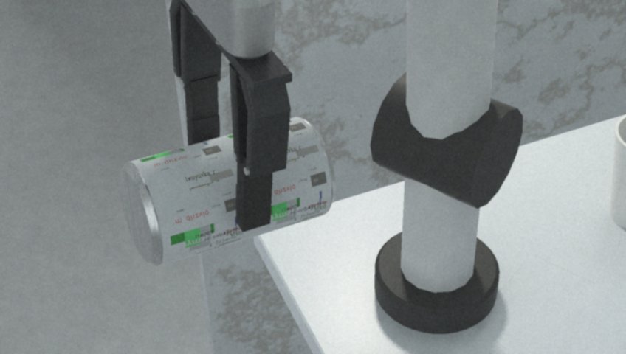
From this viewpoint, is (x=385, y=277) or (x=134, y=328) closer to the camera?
(x=385, y=277)

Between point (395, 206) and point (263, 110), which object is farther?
point (395, 206)

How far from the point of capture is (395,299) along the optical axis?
1.04 metres

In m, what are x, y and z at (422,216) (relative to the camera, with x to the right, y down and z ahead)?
(0.098, 0.035, 0.988)

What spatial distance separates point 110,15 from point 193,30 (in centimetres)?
246.5

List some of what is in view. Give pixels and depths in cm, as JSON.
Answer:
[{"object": "can", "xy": [203, 195], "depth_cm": 64.9}]

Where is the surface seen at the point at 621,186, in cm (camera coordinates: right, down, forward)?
(31.4, 1.0, 112.1)

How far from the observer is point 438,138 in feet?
3.02

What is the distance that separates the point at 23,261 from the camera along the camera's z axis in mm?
2332

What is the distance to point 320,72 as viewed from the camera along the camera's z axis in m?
1.36

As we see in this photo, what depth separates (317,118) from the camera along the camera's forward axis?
55.18 inches

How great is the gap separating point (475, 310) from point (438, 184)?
0.16m

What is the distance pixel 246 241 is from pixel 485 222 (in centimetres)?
42.6

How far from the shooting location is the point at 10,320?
7.245ft

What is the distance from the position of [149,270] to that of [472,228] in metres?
1.39

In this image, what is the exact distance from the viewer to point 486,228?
1159 mm

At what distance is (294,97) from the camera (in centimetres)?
136.5

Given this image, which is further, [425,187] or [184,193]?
[425,187]
